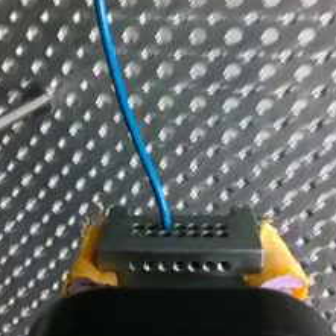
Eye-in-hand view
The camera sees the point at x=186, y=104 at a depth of 280 millimeters.
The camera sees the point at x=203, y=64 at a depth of 269 millimeters.
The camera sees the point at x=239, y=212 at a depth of 129 millimeters.
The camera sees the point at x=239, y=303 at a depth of 80 millimeters.
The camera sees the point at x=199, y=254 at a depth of 112 millimeters.
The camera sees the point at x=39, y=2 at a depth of 274 millimeters.
